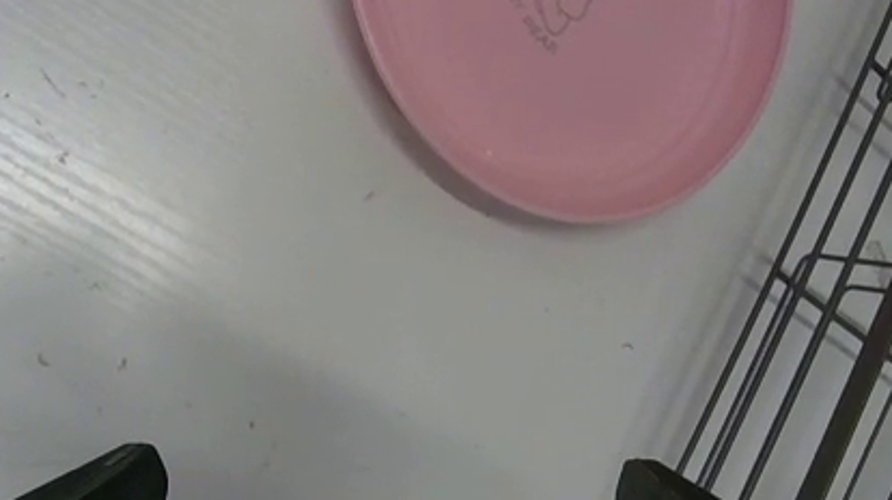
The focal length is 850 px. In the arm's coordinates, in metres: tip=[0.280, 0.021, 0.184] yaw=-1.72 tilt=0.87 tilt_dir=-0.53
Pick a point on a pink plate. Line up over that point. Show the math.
Pink plate: pixel (572, 9)
Spot straight below the gripper: (215, 377)
Gap right in the picture ~ 0.143 m
Gap up in the picture ~ 0.146 m
Picture right, in the arm's axes = (cos(yaw), sin(yaw)) = (cos(-1.72), sin(-1.72)) = (-0.149, -0.989)
Picture up, in the arm's axes = (-sin(yaw), cos(yaw)) = (0.989, -0.149)
Move = gap right * picture right + gap up * picture up = 0.143 * (-0.149, -0.989) + 0.146 * (0.989, -0.149) = (0.123, -0.163) m
Goal = tip + move = (0.280, 0.021) + (0.123, -0.163) = (0.403, -0.142) m
Distance to move = sqrt(0.123**2 + (-0.163)**2) = 0.204 m
Lined up already (within 0.02 m)? 0.204 >= 0.02, so no
